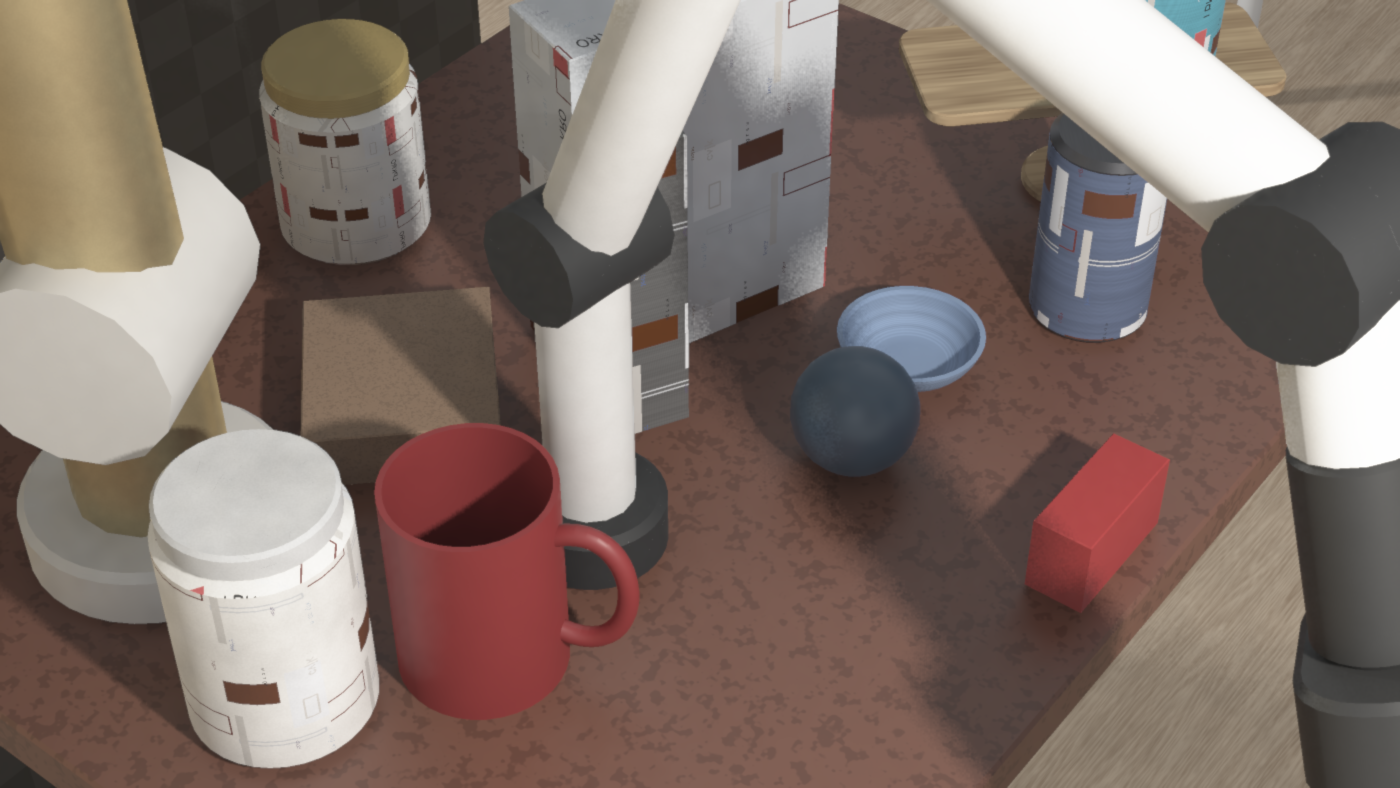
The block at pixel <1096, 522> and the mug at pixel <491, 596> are 29.4 centimeters apart.
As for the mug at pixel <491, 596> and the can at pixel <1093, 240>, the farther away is the can.
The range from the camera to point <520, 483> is 102.1 centimeters.
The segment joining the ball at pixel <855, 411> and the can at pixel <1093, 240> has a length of 17.5 centimeters.
